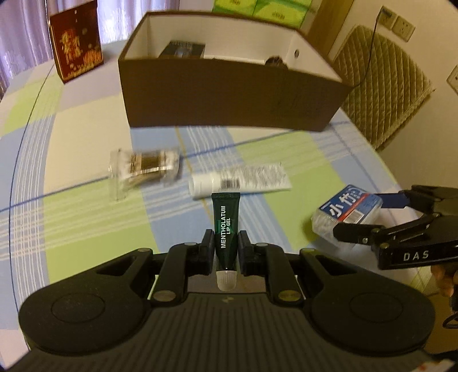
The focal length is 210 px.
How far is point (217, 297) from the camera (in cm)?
6.1
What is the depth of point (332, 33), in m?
0.68
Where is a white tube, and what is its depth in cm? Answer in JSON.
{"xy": [240, 180], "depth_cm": 24.8}
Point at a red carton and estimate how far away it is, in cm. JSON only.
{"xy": [76, 42], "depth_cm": 25.0}
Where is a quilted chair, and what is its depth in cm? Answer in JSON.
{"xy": [380, 82], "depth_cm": 58.4}
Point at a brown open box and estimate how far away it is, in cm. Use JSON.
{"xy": [229, 82], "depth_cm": 24.0}
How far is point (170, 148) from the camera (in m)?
0.25
